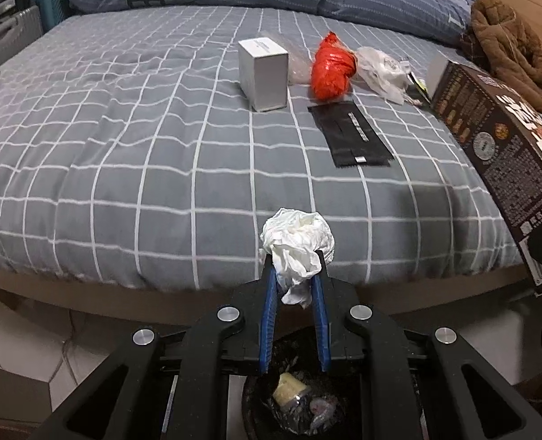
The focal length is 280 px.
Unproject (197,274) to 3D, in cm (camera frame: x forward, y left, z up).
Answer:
(20.7, 5.8, -4.3)

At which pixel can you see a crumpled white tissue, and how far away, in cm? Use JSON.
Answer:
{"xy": [298, 246], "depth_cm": 11.3}

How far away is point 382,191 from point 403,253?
0.058 metres

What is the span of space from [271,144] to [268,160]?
2.5 centimetres

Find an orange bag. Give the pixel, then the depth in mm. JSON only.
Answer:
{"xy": [333, 67], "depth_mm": 289}

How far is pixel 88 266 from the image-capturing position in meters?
0.205

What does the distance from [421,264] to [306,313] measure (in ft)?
0.711

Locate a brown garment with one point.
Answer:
(514, 52)

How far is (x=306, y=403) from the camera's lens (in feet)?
1.737

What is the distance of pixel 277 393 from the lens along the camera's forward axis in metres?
0.494

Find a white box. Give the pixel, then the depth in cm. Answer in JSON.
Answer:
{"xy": [264, 74], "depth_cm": 26.5}

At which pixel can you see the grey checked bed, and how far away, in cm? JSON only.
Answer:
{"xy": [116, 154], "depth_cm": 22.4}

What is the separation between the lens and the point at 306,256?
0.361ft

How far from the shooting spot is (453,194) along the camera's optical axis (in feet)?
0.788

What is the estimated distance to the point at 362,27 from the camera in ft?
2.282

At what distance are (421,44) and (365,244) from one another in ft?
2.922

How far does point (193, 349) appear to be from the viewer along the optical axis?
0.064m

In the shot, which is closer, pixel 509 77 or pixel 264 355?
pixel 264 355

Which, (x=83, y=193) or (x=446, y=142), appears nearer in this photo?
(x=83, y=193)

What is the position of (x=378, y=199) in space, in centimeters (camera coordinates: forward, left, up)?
(22.5, -9.3, 1.7)

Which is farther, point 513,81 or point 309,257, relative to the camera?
point 513,81

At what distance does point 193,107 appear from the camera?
0.283 m

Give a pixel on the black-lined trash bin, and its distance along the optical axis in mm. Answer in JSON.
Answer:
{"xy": [264, 431], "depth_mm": 351}
